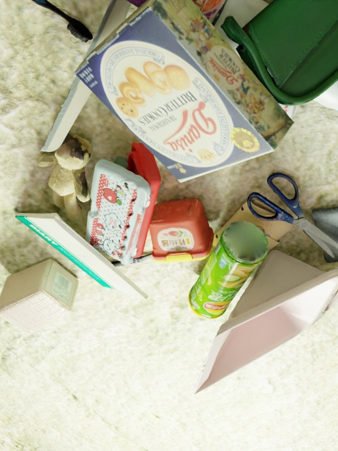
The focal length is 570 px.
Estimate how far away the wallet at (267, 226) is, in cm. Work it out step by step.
Edges: (220, 228), (292, 227)
Physical size parallel to the image plane ≈ 11.1 cm
Size in the image = √((292 − 220)² + (228 − 227)²) = 72 px
Depth = focal length × physical size ÷ size in the image = 570 × 11.1 ÷ 72 = 87.9 cm
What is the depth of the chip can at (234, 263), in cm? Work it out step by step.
Edges: (257, 226), (195, 313)
Physical size parallel to the image plane ≈ 16.7 cm
Size in the image = √((257 − 195)² + (313 − 226)²) = 107 px
Depth = focal length × physical size ÷ size in the image = 570 × 16.7 ÷ 107 = 89.0 cm
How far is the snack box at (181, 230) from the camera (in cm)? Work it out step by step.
Edges: (148, 230), (213, 230)
Physical size parallel to the image plane ≈ 9.7 cm
Size in the image = 213 − 148 = 65 px
Depth = focal length × physical size ÷ size in the image = 570 × 9.7 ÷ 65 = 85.1 cm
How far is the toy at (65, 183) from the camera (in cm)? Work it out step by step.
Edges: (73, 134), (69, 219)
Physical size parallel to the image plane ≈ 12.2 cm
Size in the image = √((73 − 69)² + (219 − 134)²) = 85 px
Depth = focal length × physical size ÷ size in the image = 570 × 12.2 ÷ 85 = 81.8 cm
